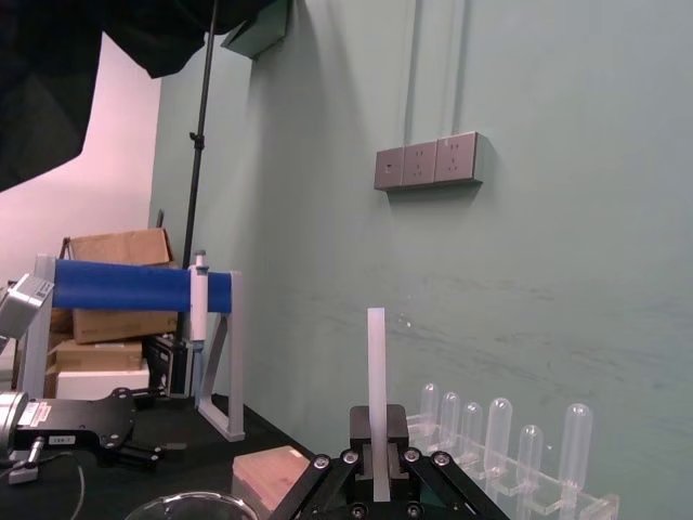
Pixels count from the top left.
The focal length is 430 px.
What is the depth value of the spot at [575, 271]? Report lengths in millimetres. Leave out the unit.
651
Along the optical axis, what's the offset from the spot at [48, 69] to the spot at [180, 216]? Report lengths in millimetres. Leave out the unit.
1000
Let me know the depth of the spot at [666, 221]. Report lengths in millimetres. Leave out the unit.
566
How far away from the viewer does the spot at [515, 144] sit? Report lengths in millimetres. Leave out the unit.
743
The spot at [630, 74] vs the spot at [486, 67]: is the first one farther from the camera? Reply YES or NO.
NO.
